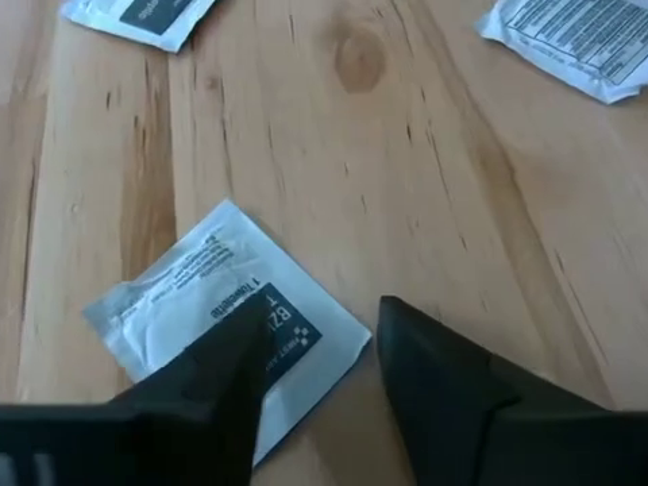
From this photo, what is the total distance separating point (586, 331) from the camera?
0.321 ft

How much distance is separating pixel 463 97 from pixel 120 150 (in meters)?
0.097

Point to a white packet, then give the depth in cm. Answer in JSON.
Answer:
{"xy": [191, 300], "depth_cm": 10.3}

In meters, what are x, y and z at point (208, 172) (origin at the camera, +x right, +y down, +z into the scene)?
(-0.032, -0.019, 0.118)

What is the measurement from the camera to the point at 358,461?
0.090 meters

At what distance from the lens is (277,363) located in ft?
0.318

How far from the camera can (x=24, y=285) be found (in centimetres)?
10.5

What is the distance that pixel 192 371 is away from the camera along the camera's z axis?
0.066m

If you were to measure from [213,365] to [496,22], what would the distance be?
0.125 meters

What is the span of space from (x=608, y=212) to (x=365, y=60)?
0.076m

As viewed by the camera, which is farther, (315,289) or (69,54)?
(69,54)

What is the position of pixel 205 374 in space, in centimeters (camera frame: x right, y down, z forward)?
(-1.8, 2.0, 6.5)

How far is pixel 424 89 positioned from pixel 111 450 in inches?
4.69

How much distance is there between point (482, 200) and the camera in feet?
0.366

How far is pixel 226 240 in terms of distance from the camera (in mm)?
109

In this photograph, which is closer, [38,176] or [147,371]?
[147,371]

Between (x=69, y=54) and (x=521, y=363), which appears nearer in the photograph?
(x=521, y=363)

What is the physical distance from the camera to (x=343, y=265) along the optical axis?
10.6 centimetres
